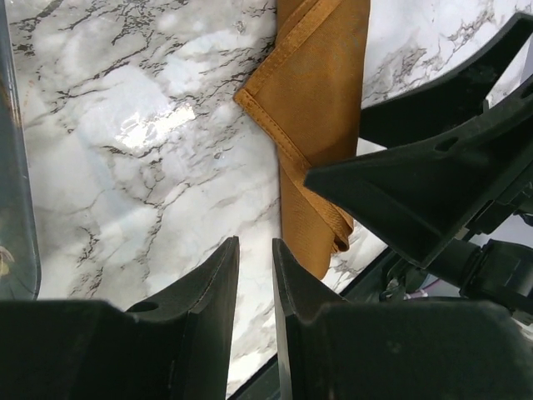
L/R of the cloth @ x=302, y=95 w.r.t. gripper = right
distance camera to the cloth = 0.184 m
